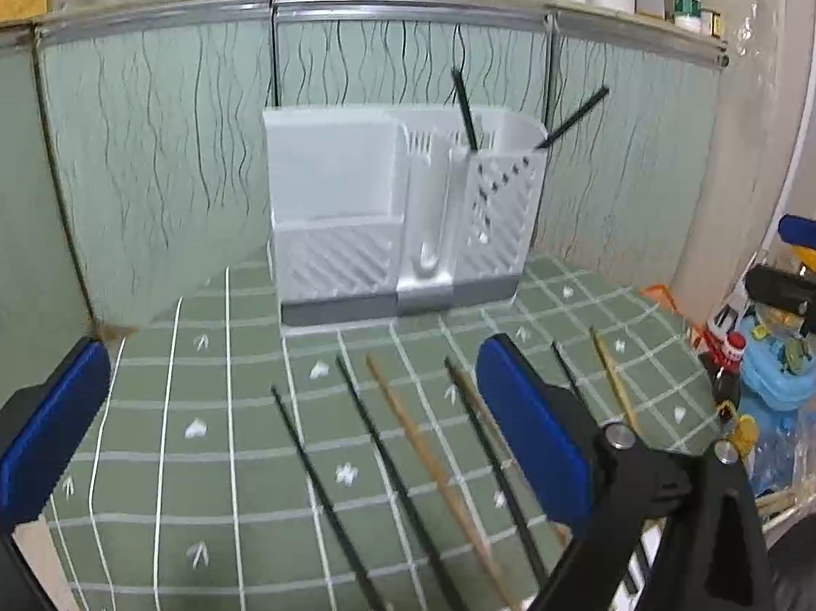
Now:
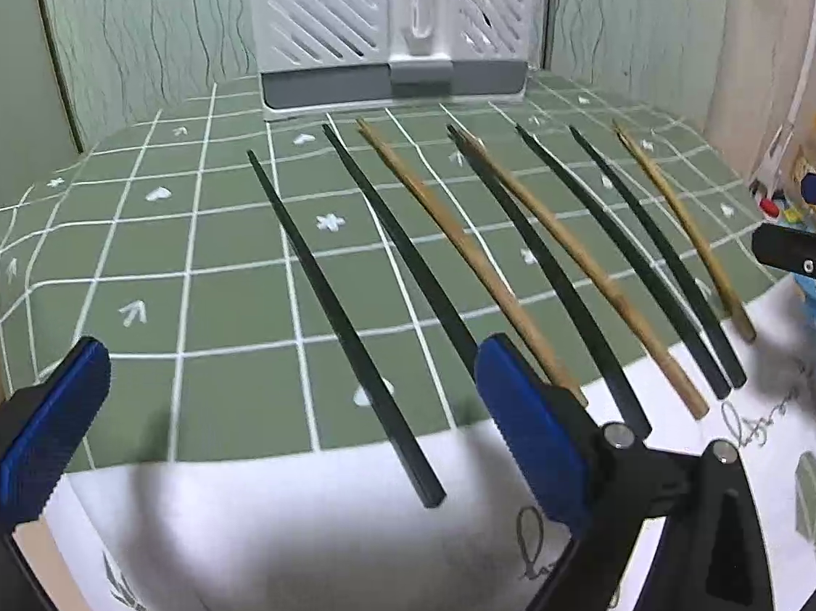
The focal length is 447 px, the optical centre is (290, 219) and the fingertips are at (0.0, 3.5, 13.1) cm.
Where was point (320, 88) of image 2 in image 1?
[332, 313]
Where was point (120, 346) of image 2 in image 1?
[191, 582]
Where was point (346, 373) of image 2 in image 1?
[362, 602]
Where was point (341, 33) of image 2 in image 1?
[355, 268]
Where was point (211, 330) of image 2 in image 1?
[261, 570]
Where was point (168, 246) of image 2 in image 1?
[214, 490]
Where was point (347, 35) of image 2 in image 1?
[360, 269]
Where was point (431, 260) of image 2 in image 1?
[423, 511]
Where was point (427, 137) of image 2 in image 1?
[426, 369]
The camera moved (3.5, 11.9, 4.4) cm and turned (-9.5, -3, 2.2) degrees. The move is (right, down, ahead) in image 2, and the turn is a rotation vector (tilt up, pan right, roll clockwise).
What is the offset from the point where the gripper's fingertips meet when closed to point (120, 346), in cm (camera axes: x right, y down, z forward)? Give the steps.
Same point in image 1: (191, 582)
Lens distortion: too large to triangulate
Depth by eye ≈ 17.6 cm
Right of the camera ≈ -7.2 cm
Down from the camera ≈ 5.4 cm
From the fingertips = (right, down, depth) - fingertips = (-7.2, 5.4, 17.6) - (0.0, 3.5, 13.1) = (-7.2, 1.9, 4.5) cm
Is that point where the fingertips would close? no
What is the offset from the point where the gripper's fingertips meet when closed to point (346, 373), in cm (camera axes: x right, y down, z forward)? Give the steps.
Same point in image 1: (362, 602)
Lens distortion: too large to triangulate
Depth by eye ≈ 16.1 cm
Right of the camera ≈ 2.1 cm
Down from the camera ≈ 5.8 cm
From the fingertips = (right, down, depth) - fingertips = (2.1, 5.8, 16.1) - (0.0, 3.5, 13.1) = (2.1, 2.3, 3.0) cm
Is that point where the fingertips would close? no
